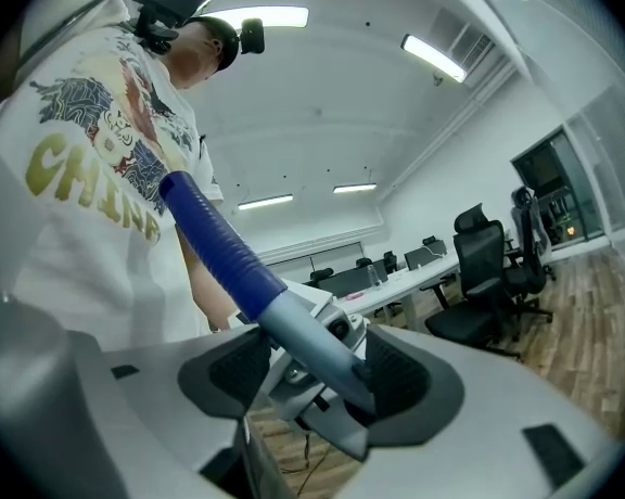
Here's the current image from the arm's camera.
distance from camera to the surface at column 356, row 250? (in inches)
Around 208.3 in
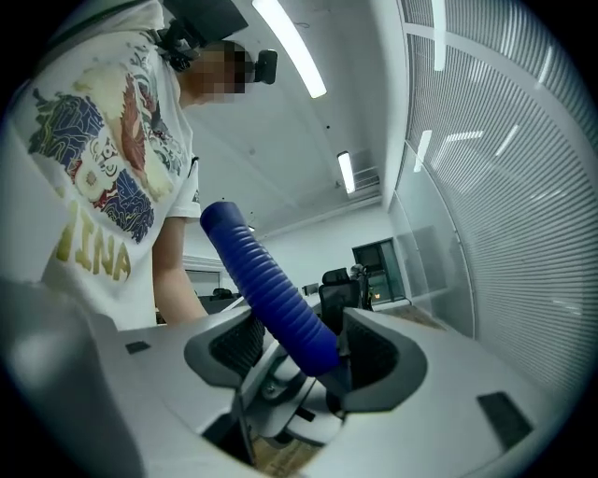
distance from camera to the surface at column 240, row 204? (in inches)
Around 157.0 in
